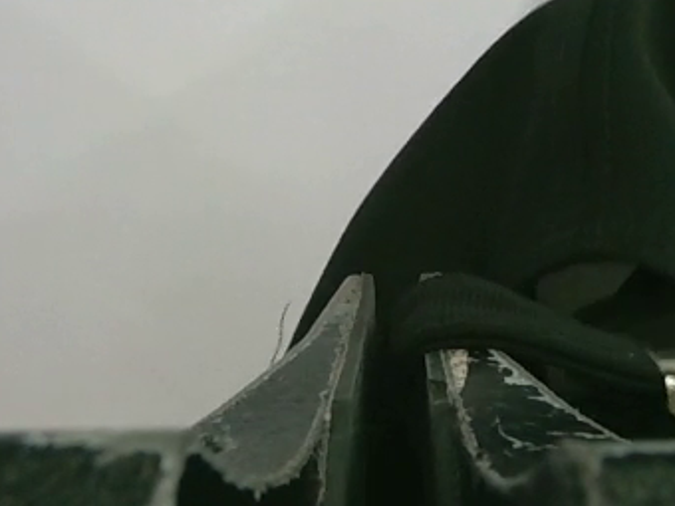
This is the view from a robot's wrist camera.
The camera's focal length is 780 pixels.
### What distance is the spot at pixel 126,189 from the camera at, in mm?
I'd say 520 mm.

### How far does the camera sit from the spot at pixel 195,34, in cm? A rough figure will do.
Roughly 51 cm from the viewpoint.

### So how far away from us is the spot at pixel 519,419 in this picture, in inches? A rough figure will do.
Approximately 3 in.

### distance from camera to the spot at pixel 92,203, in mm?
Somewhere near 510 mm.

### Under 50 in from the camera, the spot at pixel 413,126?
Yep

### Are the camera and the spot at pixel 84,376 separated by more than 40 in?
Nope

